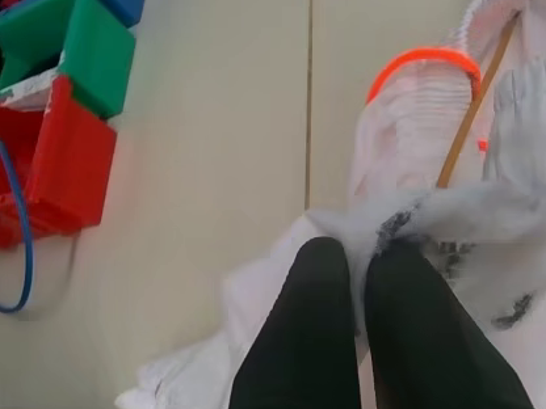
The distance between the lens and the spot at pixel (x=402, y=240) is 8.5 centimeters.
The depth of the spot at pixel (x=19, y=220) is 45.2 centimeters.
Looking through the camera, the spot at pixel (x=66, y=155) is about 46.0 centimeters away.
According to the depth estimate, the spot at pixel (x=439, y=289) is 7.0 centimeters from the camera.
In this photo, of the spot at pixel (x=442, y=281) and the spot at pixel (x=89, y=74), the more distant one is the spot at pixel (x=89, y=74).
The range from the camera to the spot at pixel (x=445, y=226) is 8.9 centimeters.
